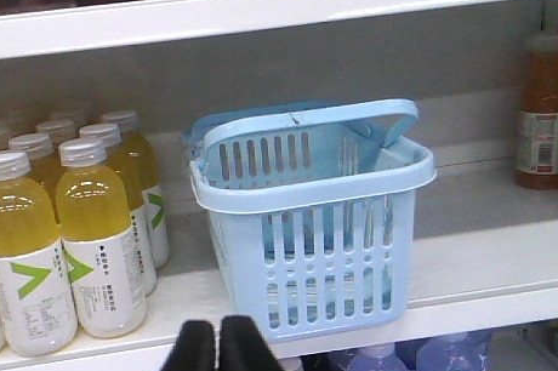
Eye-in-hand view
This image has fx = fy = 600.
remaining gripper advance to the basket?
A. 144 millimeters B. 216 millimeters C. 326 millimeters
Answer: C. 326 millimeters
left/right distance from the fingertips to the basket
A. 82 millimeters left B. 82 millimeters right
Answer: B. 82 millimeters right
